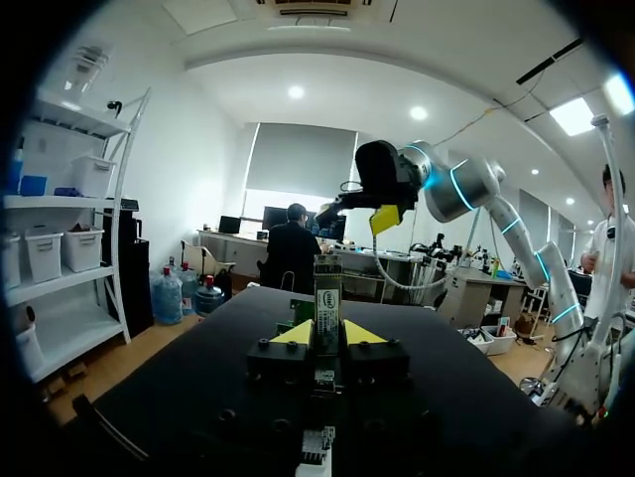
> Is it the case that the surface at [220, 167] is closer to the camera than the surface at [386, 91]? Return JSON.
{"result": false}
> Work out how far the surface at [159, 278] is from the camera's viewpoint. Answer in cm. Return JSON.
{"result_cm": 131}
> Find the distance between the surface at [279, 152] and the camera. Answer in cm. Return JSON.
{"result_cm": 305}
